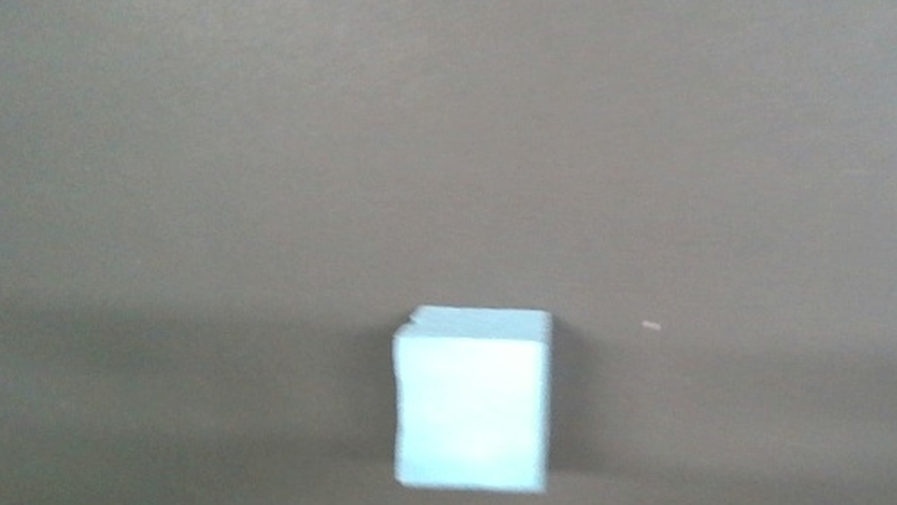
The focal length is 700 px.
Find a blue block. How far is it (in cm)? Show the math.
Location: (473, 367)
Endpoints: (399, 399), (547, 399)
Apparent size = 547 - 399 = 148 px
Physical size ~ 5.8 cm
Distance = focal length * physical size / apparent size = 700 * 5.8 / 148 = 27.4 cm
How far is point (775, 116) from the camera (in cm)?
30.6
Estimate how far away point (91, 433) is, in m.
0.339
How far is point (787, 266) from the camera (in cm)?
31.9
